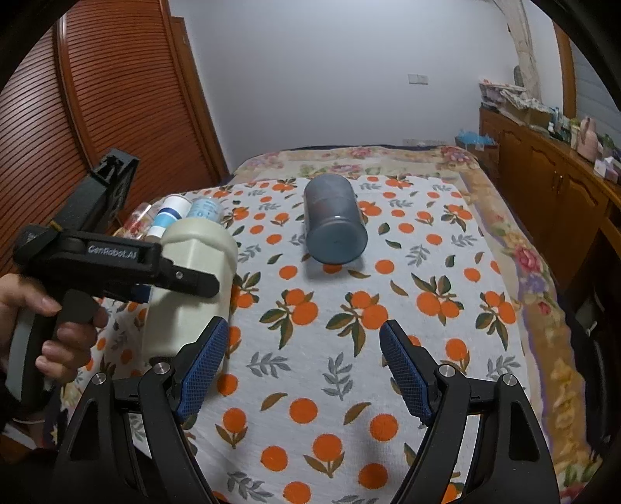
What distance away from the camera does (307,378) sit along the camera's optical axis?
0.568ft

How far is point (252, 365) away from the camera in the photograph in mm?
189

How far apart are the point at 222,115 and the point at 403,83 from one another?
175.8cm

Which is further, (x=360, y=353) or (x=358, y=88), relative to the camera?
(x=358, y=88)

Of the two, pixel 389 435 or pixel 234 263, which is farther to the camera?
pixel 234 263

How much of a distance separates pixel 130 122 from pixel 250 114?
59.64 inches

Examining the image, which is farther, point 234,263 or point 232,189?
point 232,189

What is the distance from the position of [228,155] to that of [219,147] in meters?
0.173

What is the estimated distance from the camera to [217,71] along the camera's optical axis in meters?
1.689

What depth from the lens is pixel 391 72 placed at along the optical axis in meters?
1.460

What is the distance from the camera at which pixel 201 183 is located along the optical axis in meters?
1.270

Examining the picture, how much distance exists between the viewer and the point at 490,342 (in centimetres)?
15.2

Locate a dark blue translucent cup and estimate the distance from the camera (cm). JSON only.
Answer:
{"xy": [334, 221], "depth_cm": 22.3}

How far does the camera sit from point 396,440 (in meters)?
0.122

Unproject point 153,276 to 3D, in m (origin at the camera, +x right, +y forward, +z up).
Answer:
(-0.094, 0.127, -0.012)

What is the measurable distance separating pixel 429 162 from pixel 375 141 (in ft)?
3.543

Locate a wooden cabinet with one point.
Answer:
(551, 186)

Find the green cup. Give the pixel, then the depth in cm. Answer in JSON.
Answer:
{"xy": [188, 323], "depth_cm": 16.2}

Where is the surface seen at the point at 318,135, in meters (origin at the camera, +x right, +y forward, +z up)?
(0.133, 2.040, 1.146)

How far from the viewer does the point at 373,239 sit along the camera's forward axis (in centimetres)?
28.1

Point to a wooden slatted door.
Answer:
(97, 109)
